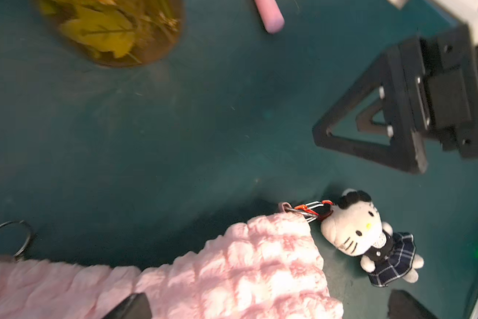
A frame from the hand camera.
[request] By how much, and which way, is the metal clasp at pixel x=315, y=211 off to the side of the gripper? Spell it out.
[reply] right: two inches
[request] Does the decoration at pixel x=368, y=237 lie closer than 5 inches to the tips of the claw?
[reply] no
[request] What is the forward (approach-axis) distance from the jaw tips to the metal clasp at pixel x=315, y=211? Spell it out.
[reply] six inches
